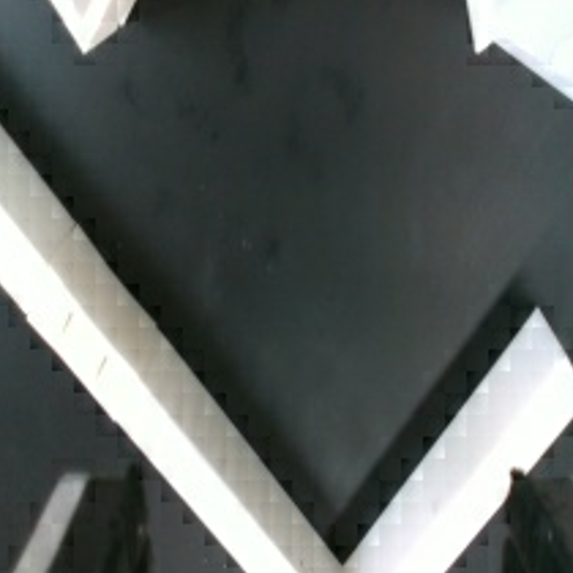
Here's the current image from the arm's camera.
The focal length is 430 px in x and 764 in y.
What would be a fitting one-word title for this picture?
Angles
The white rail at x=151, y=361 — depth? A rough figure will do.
~0.23 m
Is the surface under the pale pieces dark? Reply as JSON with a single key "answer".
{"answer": "yes"}
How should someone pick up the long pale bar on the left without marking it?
Grip it gently by its sides with clean, padded fingers and lift it straight up rather than dragging it.
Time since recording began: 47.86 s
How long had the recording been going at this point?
47.86 s
